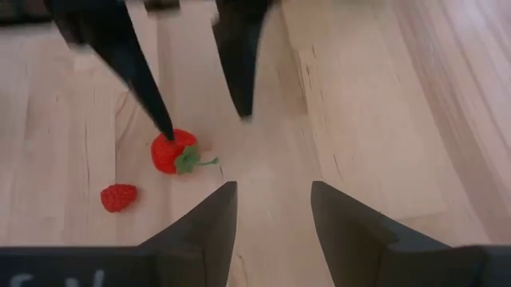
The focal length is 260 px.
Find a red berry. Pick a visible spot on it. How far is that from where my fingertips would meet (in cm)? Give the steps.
Where the fingertips would meet: at (278, 189), depth ≈ 10.9 cm
Red berry: at (120, 194), depth ≈ 21.2 cm
Forward = object depth − fingertip depth = 21.2 − 10.9 = 10.3 cm
Right of the fingertips ≈ -12.0 cm
Down from the fingertips ≈ 2.2 cm
Straight-line distance = √(forward² + right² + down²) = √(10.3² + (-12.0)² + 2.2²) = 16.0 cm
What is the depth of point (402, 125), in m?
0.233
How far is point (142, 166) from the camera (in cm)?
23.6
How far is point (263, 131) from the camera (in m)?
0.239
